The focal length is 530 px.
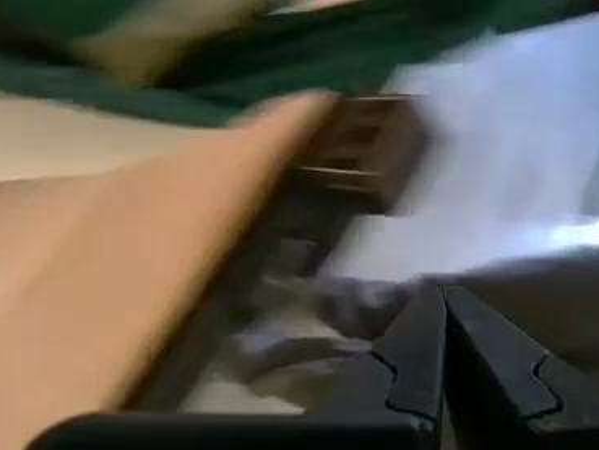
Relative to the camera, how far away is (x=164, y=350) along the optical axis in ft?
0.750

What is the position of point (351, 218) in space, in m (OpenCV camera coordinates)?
(0.024, -0.003, 0.240)

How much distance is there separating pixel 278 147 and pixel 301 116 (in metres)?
0.021

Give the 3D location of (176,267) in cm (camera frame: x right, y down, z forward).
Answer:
(-4.9, 1.7, 22.8)

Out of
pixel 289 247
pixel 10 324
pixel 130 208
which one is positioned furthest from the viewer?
pixel 289 247

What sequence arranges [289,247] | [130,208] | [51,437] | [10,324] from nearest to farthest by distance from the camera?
[51,437]
[10,324]
[130,208]
[289,247]

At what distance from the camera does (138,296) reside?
0.220 m

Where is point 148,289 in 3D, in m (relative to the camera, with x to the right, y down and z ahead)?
(-0.058, 0.026, 0.222)

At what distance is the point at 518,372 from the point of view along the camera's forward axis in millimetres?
65

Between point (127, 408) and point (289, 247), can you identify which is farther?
point (289, 247)

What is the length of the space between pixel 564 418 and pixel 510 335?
25mm

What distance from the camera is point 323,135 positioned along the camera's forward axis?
24.9 cm

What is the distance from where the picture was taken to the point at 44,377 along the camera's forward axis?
0.664ft

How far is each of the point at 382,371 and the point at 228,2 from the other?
0.198 metres

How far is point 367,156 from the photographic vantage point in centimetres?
22.0

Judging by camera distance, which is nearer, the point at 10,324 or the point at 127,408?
the point at 10,324

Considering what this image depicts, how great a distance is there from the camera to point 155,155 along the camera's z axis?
218 millimetres

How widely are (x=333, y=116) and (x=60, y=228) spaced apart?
0.417 ft

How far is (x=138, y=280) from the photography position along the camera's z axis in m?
0.219

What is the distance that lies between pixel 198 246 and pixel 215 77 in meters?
0.071

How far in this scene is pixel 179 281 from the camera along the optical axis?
0.230 m

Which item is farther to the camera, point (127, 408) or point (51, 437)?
point (127, 408)
